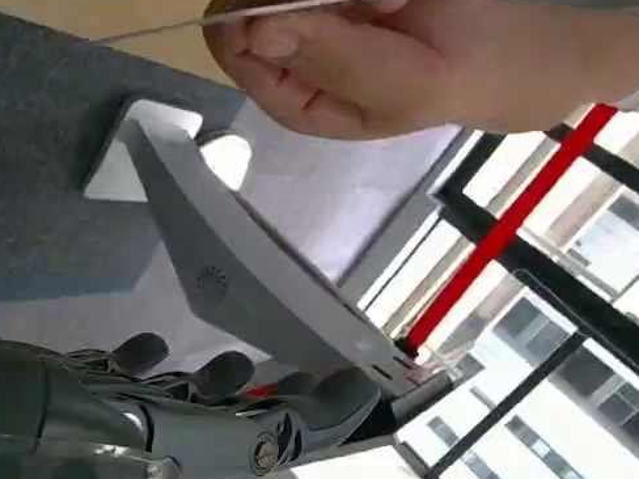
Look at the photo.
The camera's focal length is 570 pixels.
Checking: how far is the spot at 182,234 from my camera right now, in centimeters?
137.4
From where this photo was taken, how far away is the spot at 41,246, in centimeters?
155.0
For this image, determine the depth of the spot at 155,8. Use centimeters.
42.9
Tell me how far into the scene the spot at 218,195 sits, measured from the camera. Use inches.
58.5
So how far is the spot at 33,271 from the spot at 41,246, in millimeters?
98
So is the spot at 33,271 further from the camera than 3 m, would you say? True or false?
False
